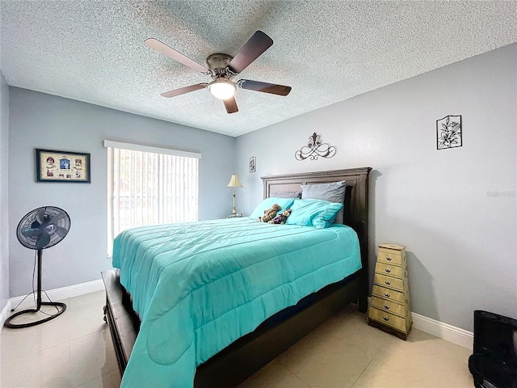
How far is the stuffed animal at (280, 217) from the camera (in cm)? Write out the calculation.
Opposite edges: (270, 223), (290, 209)
Physical size ≈ 29.5 cm
Apparent size = sqrt((290 - 270)^2 + (223 - 209)^2) = 24 px
Focal length ≈ 220 px
Distance from the camera = focal length * physical size / apparent size = 220 * 29.5 / 24 = 270.4 cm
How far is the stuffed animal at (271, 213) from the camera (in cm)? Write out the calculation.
Opposite edges: (260, 221), (279, 205)
Physical size ≈ 32.1 cm
Apparent size = sqrt((279 - 260)^2 + (221 - 205)^2) = 25 px
Distance from the camera = focal length * physical size / apparent size = 220 * 32.1 / 25 = 282.5 cm
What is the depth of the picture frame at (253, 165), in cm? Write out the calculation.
Opposite edges: (252, 156), (252, 173)
Physical size ≈ 33.1 cm
Apparent size = 173 - 156 = 17 px
Distance from the camera = focal length * physical size / apparent size = 220 * 33.1 / 17 = 428.4 cm
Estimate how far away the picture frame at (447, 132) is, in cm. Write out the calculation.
Opposite edges: (448, 115), (448, 149)
Physical size ≈ 31.2 cm
Apparent size = 149 - 115 = 34 px
Distance from the camera = focal length * physical size / apparent size = 220 * 31.2 / 34 = 201.9 cm
